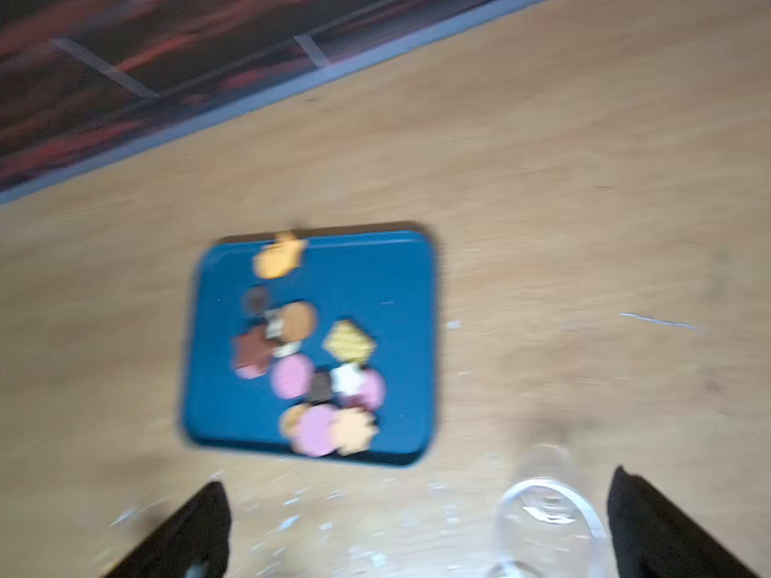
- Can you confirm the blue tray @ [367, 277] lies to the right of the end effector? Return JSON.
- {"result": false}
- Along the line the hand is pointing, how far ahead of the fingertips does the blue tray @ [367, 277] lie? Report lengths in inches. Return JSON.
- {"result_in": 13}
